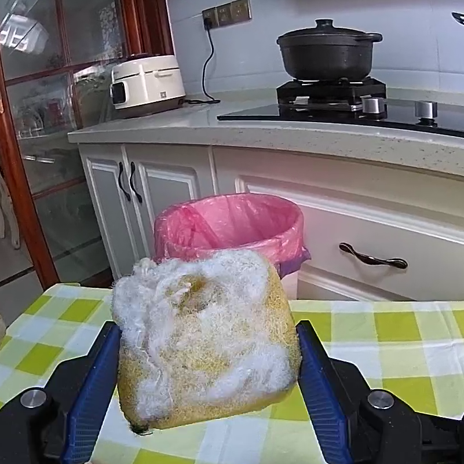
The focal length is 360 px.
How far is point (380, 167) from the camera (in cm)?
48.3
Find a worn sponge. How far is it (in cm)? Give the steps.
Position in the image: (206, 346)
Endpoints: (189, 260), (217, 419)
Apparent size = sqrt((217 - 189)**2 + (419 - 260)**2) = 161 px
Physical size ~ 5.2 cm
Distance = focal length * physical size / apparent size = 360 * 5.2 / 161 = 11.6 cm
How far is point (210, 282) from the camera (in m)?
0.116
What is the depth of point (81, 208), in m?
1.568
